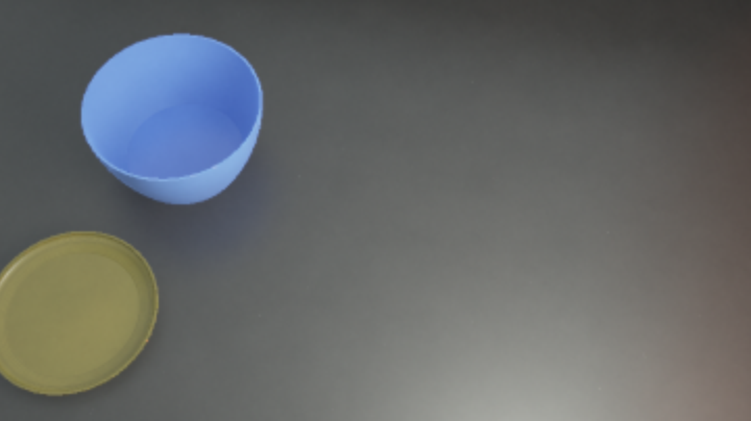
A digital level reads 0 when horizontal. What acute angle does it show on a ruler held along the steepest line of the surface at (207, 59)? 78 degrees.
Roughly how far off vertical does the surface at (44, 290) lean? 90 degrees.
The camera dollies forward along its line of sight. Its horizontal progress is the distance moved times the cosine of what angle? 61 degrees.
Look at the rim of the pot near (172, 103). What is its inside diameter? 21 centimeters.
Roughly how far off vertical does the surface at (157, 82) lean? 18 degrees.
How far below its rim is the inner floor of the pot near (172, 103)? 10 centimeters.
